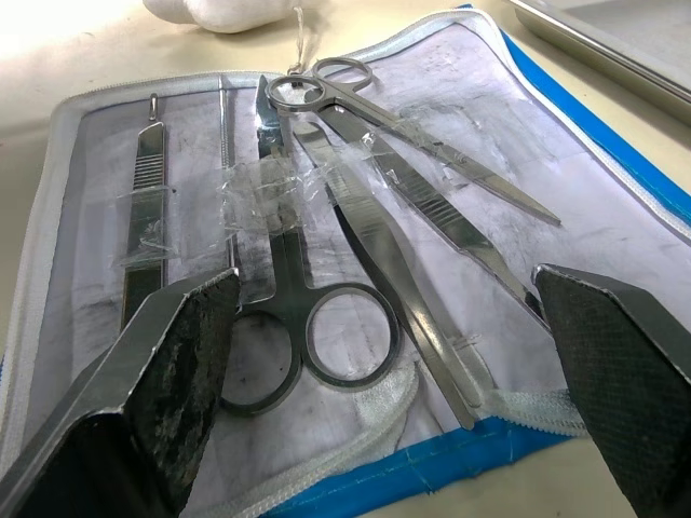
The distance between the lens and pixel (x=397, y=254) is 107 mm.
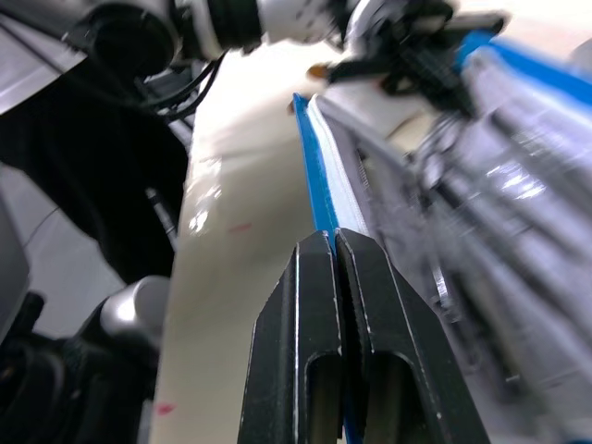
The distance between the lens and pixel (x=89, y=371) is 313 mm.
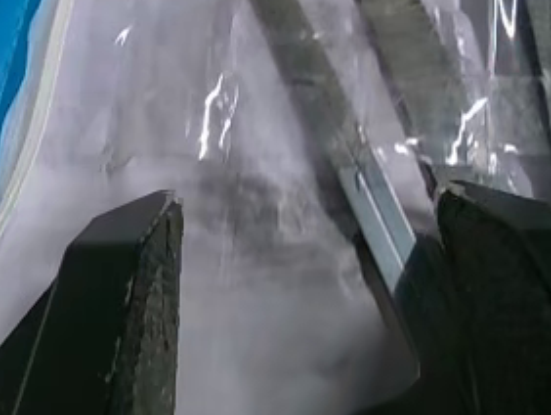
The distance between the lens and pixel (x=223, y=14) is 129 mm.
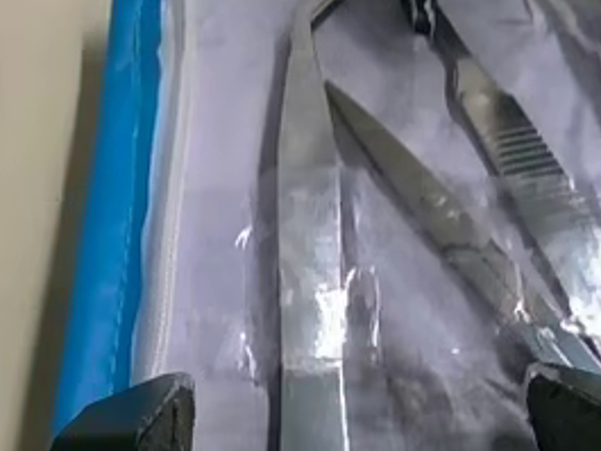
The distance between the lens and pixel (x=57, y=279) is 138 mm.
